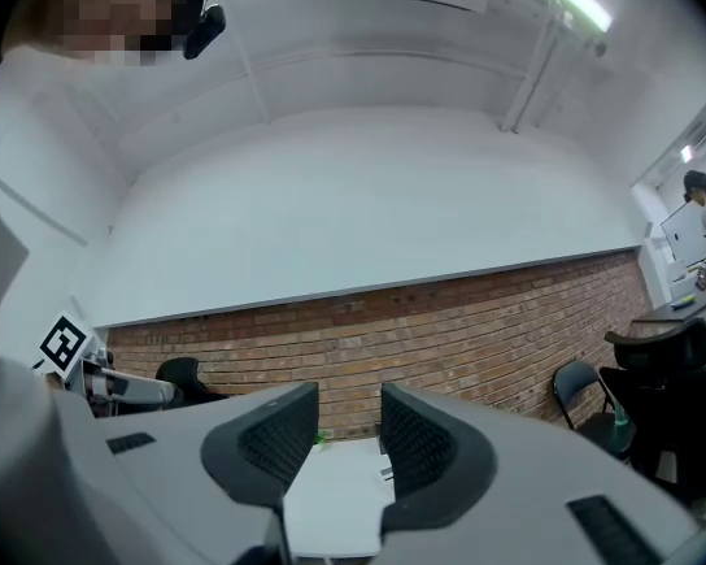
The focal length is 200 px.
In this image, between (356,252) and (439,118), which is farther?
(439,118)

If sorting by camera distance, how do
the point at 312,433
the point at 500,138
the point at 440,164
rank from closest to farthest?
the point at 312,433, the point at 440,164, the point at 500,138

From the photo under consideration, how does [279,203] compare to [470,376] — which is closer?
[470,376]

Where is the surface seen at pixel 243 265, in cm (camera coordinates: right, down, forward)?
(-56.4, -8.9, 93.3)

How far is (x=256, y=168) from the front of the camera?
1.201 m

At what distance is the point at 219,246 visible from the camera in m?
0.986

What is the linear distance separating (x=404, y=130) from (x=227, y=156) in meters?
1.431

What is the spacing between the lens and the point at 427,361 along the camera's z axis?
0.870 m

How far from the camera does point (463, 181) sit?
1.076 meters

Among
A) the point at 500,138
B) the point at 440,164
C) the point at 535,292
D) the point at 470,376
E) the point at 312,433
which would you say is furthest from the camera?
the point at 500,138

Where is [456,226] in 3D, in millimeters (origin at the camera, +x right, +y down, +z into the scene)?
(549, -300, 956)

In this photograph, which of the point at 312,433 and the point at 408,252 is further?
the point at 408,252

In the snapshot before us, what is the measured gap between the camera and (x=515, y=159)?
1185 millimetres

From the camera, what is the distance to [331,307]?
98.8cm

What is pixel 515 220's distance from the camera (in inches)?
38.06

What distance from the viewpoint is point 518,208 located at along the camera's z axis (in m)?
0.999

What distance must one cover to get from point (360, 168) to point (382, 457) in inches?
58.61

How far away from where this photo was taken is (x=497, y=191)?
104.8cm

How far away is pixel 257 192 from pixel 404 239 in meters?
0.938

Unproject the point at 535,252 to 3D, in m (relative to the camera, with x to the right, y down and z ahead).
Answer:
(1.056, -0.179, 0.889)

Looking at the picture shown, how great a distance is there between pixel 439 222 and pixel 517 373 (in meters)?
0.921

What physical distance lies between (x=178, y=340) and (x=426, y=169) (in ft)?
6.223

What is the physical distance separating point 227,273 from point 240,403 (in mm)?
1047
